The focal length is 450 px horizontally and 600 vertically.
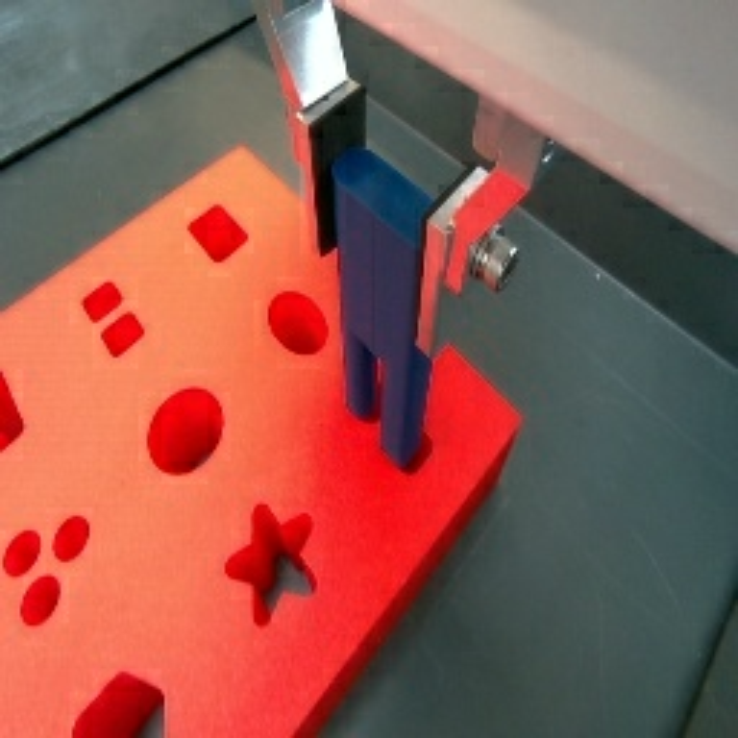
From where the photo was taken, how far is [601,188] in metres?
0.296

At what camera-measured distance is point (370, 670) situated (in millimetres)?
210

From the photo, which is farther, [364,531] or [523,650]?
[523,650]

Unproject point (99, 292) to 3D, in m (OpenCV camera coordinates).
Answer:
(-0.149, -0.033, 0.254)

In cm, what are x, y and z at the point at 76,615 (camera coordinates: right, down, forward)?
(-11.3, 7.3, 17.6)

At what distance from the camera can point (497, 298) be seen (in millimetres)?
308

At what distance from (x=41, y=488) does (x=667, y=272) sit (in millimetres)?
361

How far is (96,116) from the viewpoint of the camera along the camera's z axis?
16.39 inches

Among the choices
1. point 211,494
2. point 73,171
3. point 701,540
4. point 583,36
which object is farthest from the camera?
point 73,171

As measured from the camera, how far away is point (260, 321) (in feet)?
0.786

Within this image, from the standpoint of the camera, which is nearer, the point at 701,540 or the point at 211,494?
the point at 211,494

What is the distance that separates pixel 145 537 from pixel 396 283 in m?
0.137

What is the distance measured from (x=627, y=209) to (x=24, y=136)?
483 millimetres

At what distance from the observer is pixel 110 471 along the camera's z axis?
20.3 centimetres

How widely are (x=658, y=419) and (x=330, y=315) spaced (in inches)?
7.86

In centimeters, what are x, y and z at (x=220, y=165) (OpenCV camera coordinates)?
(-9.3, -10.1, 29.7)

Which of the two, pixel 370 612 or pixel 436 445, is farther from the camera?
pixel 436 445

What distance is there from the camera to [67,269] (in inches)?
10.23

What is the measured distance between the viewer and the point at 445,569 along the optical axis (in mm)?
230

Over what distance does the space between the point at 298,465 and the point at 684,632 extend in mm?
195

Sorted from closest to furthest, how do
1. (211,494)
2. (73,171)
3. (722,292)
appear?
(211,494) → (722,292) → (73,171)

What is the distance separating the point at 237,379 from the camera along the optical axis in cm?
22.4

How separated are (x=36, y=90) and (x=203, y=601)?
15.83 inches
